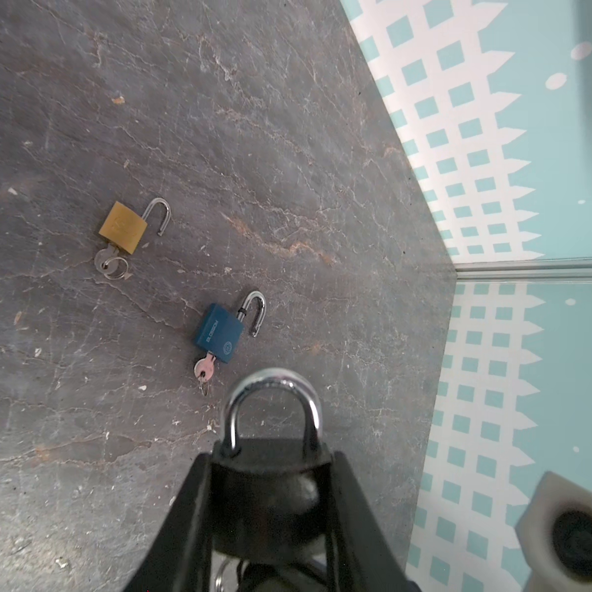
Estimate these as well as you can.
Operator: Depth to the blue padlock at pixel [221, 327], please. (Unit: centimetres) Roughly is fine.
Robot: Close to 27 centimetres.
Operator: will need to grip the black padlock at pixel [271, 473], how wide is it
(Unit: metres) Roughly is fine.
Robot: Best guess: 0.03 metres.
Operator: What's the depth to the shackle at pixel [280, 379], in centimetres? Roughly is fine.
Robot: It's roughly 9 centimetres from the lens.
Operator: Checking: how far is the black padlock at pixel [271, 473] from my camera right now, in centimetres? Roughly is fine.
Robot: 8 centimetres, roughly.
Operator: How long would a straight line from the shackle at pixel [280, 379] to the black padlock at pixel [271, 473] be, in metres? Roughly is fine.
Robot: 0.02 metres or so.
